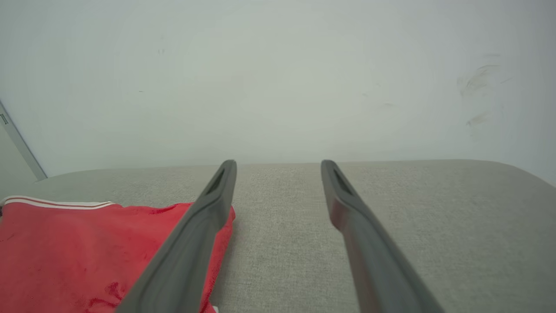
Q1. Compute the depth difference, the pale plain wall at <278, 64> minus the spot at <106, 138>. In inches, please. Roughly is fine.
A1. -7 inches.

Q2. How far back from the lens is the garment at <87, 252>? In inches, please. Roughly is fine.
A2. 8 inches.

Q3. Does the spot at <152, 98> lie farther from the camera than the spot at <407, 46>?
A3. Yes.

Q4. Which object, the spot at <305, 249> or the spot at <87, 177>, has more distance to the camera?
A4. The spot at <87, 177>.

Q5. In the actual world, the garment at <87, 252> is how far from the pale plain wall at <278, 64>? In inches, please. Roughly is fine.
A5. 19 inches.

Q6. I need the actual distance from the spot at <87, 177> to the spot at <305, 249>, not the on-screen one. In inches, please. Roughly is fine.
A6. 22 inches.

